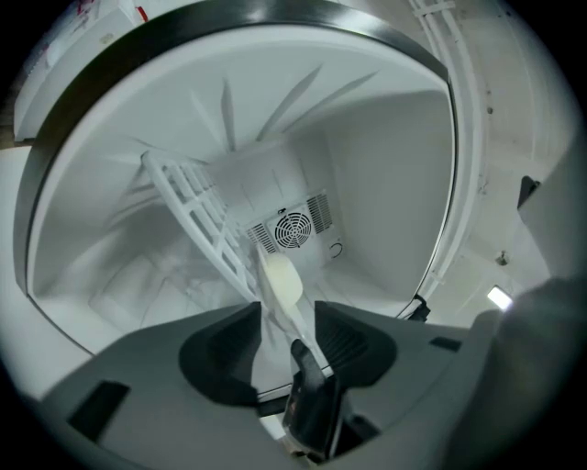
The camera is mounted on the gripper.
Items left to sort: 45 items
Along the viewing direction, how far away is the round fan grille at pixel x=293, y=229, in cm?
28.1

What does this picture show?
A gripper with dark finger pads holds a pale, rounded object on a light-coloured handle in front of a white, box-like interior with a slotted rack and a vented back panel.

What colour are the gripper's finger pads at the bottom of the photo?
Black

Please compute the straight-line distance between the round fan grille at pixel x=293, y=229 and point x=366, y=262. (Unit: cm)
20.1

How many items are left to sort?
45 items

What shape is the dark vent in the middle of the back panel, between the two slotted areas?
Round

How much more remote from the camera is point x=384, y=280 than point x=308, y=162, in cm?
3.7

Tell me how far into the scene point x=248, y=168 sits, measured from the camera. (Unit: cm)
20.7

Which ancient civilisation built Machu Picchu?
The Inca

